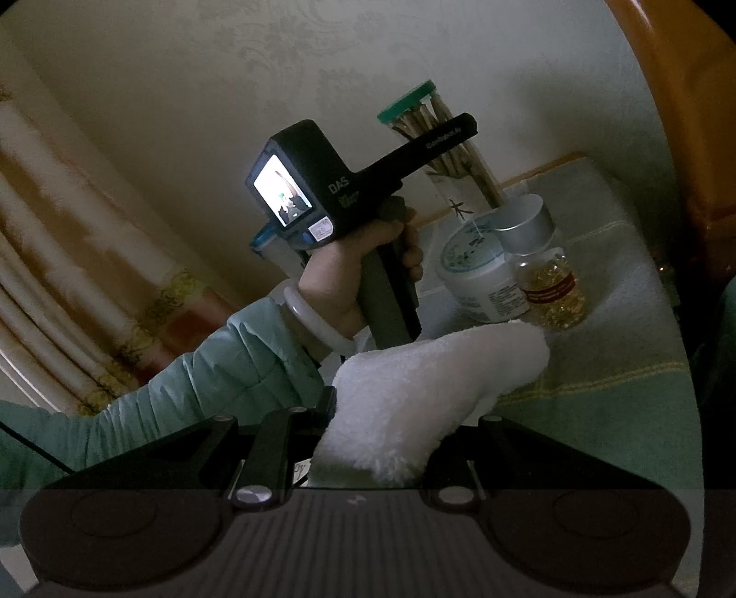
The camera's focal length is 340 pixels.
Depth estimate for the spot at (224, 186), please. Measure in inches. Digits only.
24
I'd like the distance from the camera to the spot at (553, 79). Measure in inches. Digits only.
12
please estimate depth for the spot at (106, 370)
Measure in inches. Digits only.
18
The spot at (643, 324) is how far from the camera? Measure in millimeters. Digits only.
181
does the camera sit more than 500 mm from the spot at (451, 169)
nope
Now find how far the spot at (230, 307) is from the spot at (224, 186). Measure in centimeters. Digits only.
25
